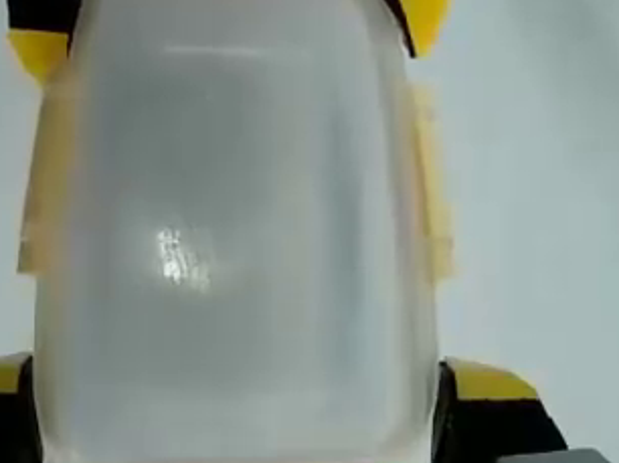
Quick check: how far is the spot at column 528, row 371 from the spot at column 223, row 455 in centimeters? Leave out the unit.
16.6

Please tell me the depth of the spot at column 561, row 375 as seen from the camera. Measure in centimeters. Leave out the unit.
21.6

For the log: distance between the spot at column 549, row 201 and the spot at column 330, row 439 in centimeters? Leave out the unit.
18.5

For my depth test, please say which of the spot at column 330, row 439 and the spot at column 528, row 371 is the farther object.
spot at column 528, row 371

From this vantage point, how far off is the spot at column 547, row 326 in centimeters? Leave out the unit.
21.8

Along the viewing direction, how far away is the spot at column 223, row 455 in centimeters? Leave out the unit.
15.2

